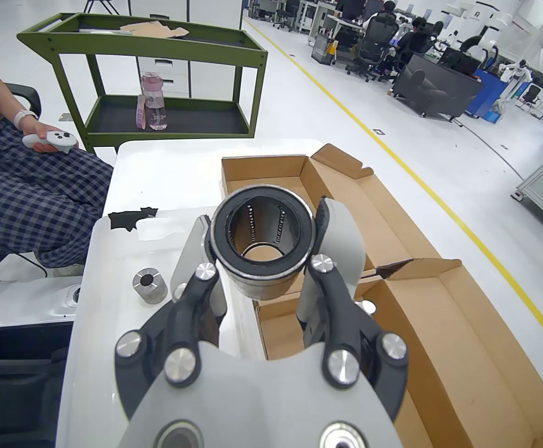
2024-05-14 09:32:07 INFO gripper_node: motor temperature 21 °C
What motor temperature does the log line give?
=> 21 °C
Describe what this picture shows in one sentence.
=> A gripper holds a metal cylinder with a black ring over a white table with cardboard boxes, while a person sits to the left and a green cart stands behind in a large workspace.
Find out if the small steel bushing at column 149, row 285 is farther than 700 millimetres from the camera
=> No.
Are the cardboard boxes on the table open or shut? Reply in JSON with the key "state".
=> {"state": "open"}
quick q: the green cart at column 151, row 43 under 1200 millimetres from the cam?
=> Yes.
